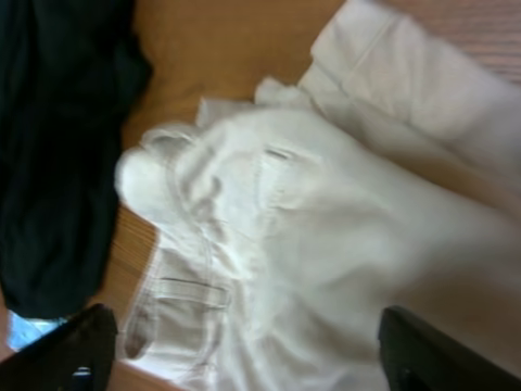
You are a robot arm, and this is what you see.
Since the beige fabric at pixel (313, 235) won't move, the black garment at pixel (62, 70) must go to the right in the image to meet it.
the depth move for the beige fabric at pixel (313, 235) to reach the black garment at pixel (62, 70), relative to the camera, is farther
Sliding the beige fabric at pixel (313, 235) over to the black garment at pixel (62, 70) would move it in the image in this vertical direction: up.
